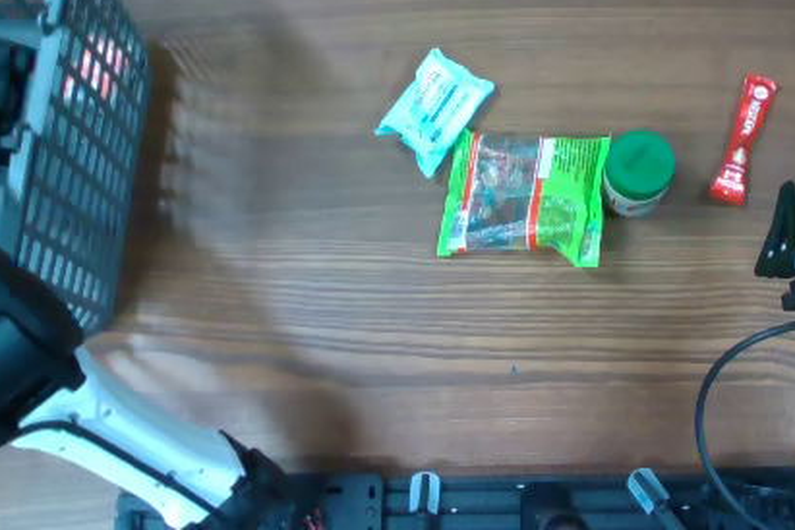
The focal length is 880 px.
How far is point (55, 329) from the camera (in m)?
0.504
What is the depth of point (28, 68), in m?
0.784
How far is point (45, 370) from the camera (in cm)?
51.1
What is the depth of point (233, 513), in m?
0.678
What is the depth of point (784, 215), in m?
0.729
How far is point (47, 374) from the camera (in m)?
0.513
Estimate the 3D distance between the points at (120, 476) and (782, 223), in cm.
53.2
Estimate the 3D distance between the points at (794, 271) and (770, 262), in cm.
2.7
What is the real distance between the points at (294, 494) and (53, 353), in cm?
28.4
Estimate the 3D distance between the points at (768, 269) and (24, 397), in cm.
53.6
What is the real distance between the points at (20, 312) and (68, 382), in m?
0.058
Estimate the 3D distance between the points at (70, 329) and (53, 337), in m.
0.025
